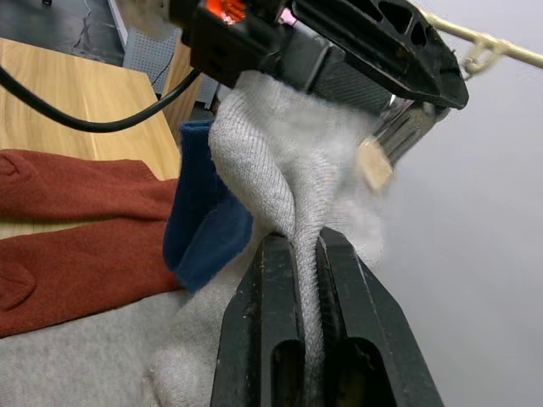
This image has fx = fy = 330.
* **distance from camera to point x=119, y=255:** 11.1in.
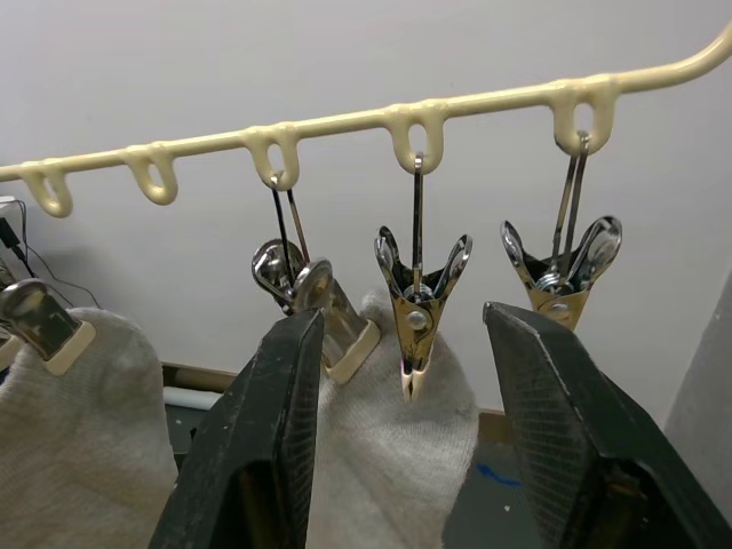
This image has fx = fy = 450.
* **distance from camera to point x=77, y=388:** 6.7in.
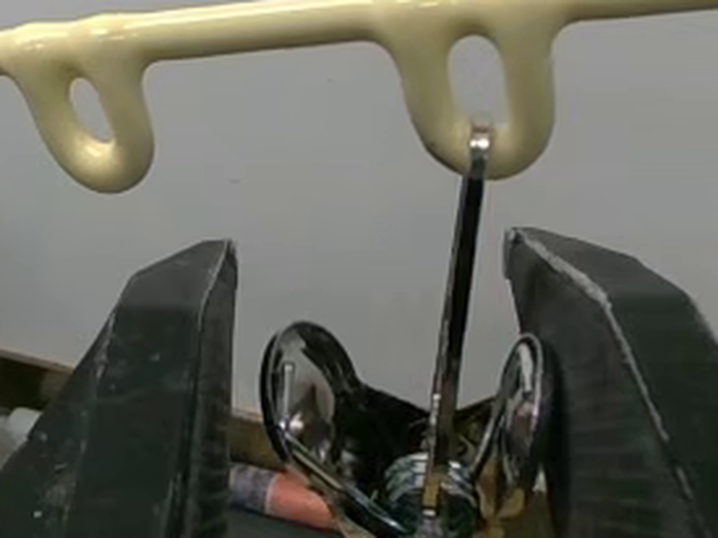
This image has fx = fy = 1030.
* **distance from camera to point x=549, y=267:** 3.8in.
